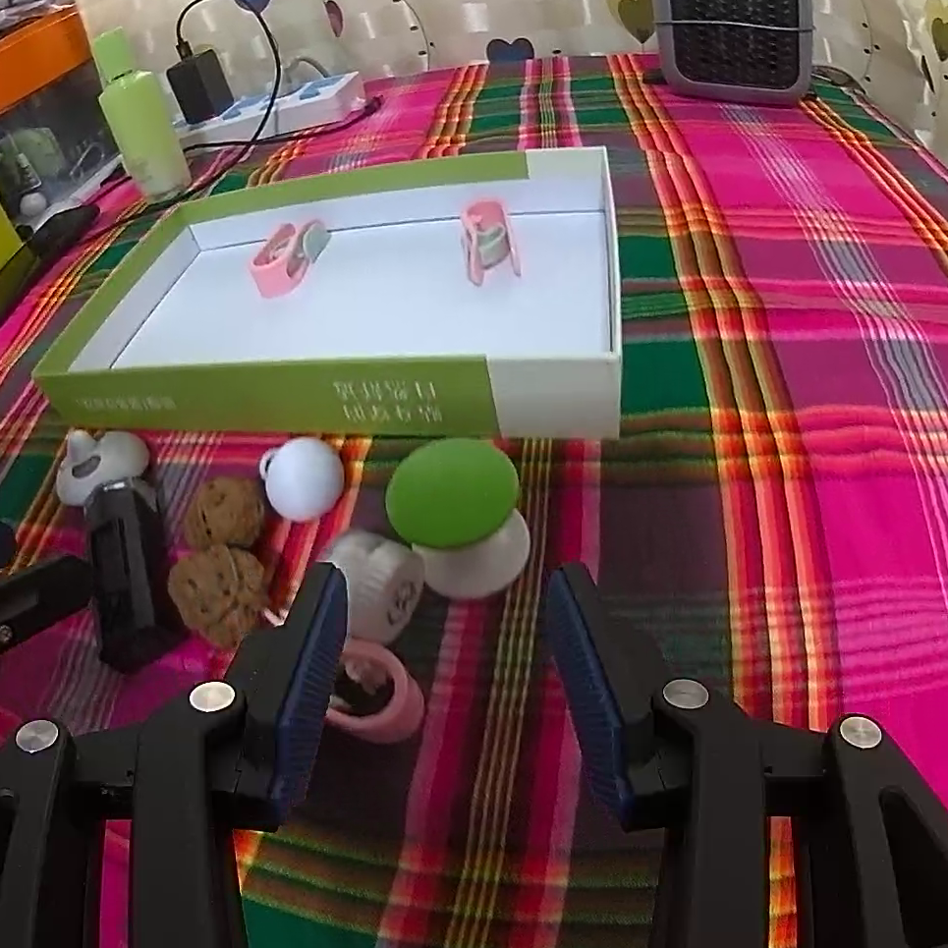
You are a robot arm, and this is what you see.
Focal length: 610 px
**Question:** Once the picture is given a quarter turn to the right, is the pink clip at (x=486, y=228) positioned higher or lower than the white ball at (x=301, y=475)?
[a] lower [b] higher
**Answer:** a

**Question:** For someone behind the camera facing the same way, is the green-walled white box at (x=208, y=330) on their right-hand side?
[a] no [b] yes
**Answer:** a

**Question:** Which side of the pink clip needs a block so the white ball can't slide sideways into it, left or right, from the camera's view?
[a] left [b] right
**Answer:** a

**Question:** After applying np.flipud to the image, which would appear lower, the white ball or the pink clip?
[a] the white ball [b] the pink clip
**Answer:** b

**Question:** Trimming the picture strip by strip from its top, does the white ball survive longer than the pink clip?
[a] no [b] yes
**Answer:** b

